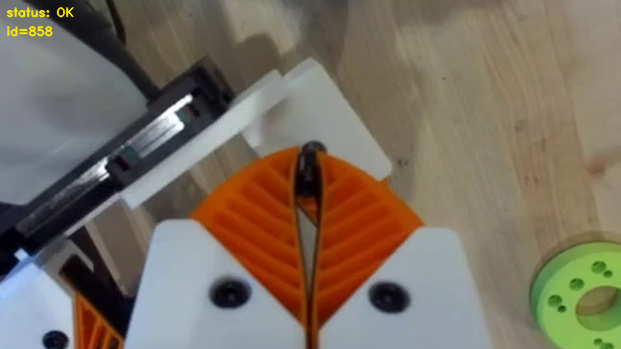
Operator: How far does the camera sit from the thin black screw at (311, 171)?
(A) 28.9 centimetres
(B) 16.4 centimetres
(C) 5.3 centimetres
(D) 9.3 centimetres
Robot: B
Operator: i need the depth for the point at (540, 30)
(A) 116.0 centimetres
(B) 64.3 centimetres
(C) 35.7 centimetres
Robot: C
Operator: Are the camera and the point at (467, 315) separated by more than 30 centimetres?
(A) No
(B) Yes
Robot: A
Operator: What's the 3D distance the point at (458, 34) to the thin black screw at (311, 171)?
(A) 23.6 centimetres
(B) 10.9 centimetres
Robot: A
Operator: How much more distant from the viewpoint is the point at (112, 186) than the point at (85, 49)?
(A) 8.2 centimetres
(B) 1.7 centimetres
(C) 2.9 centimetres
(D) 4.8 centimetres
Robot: C
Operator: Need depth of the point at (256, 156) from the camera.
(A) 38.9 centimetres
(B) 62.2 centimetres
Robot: A
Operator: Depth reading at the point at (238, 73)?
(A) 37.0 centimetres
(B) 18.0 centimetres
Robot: A
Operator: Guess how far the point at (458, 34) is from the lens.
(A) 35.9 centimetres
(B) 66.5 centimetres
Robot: A
